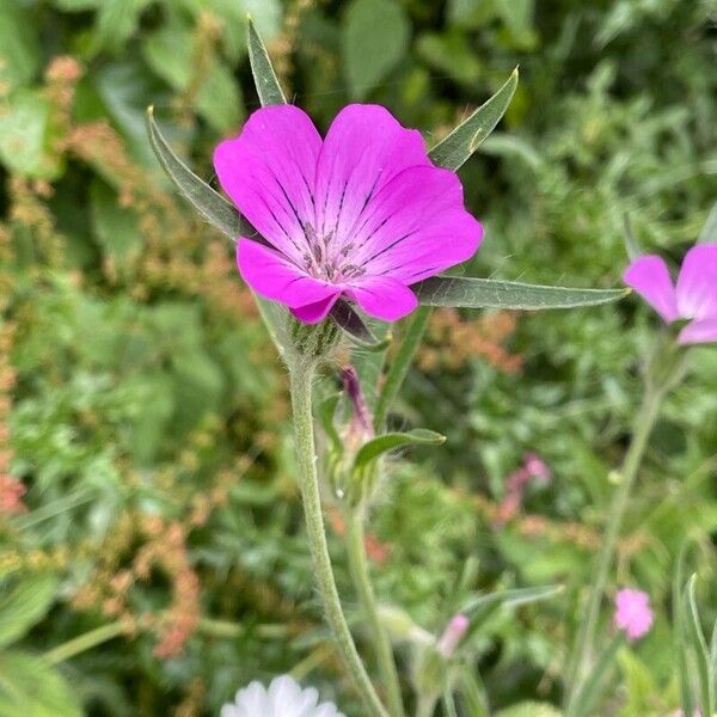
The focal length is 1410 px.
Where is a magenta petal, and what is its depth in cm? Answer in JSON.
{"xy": [273, 173], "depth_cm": 22.1}
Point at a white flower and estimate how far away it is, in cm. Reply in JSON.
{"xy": [279, 702], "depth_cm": 25.5}
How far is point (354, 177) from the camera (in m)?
0.227
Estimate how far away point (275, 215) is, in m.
0.222
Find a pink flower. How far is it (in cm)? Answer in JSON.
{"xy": [343, 212], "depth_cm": 23.1}
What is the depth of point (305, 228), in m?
0.231
